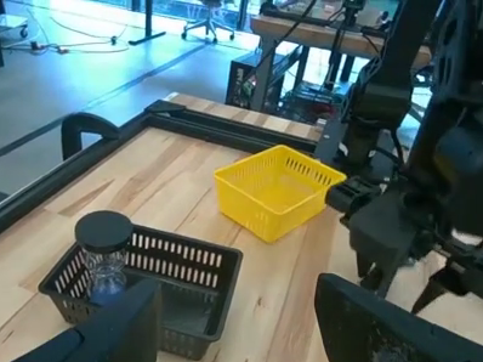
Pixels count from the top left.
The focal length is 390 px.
Right or left: which way would the dark cap at column 103, row 226 need to move to be horizontally centred in the frame?

Right

Judging by the camera view, is the black basket at column 193, row 265 within 70 centimeters of the gripper's fingertips, straight-line? Reply YES or NO.

YES

